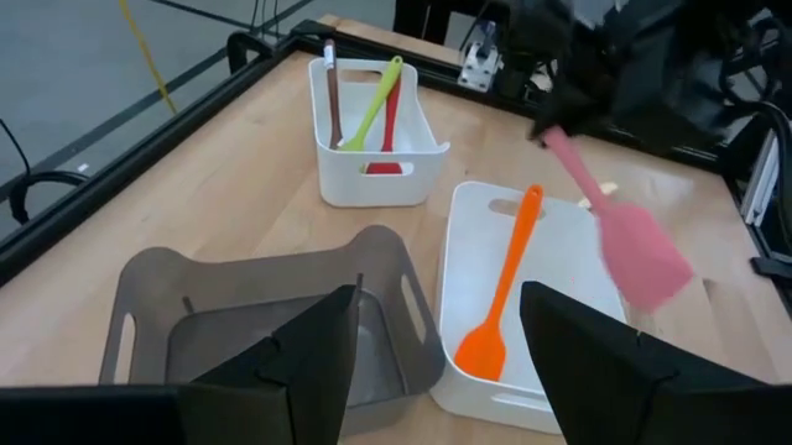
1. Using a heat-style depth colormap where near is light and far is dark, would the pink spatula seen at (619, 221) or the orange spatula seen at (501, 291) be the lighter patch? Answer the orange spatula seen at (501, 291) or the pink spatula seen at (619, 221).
The pink spatula
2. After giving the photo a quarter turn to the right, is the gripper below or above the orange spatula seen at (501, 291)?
Above
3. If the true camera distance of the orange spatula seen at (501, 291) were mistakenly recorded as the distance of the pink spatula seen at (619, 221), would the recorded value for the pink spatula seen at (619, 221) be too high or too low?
Too high
